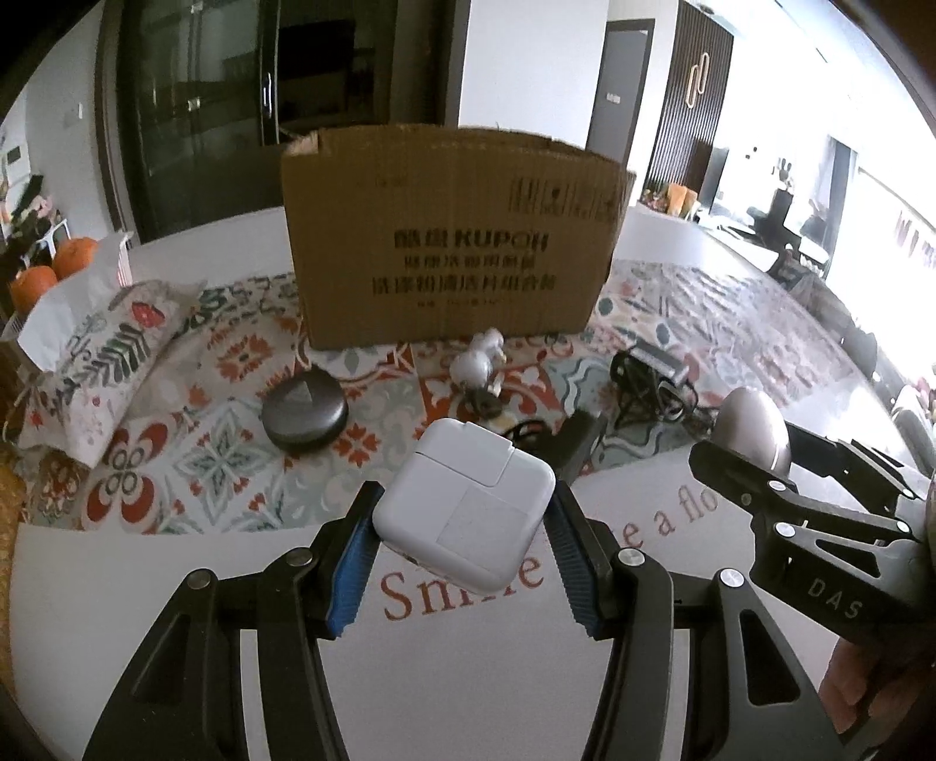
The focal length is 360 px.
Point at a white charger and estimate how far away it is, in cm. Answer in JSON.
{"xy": [463, 508], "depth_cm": 9.5}
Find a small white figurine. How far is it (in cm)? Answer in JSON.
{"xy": [472, 368], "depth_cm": 23.0}
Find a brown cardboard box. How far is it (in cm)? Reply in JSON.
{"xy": [420, 230], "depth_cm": 20.5}
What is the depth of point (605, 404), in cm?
25.0
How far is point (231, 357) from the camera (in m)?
0.252
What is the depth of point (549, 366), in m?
0.270
